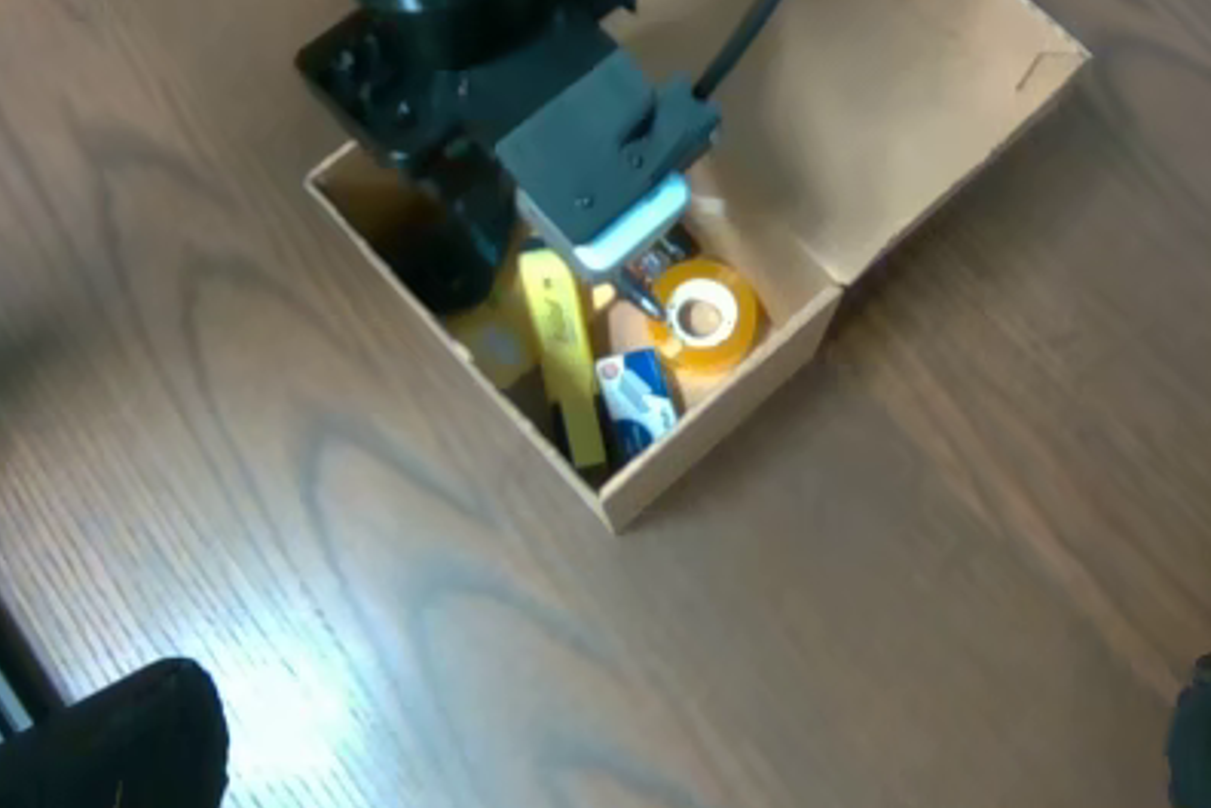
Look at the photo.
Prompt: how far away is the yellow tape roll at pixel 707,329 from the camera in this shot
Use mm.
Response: 496

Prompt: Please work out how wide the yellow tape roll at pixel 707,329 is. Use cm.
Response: 4.7

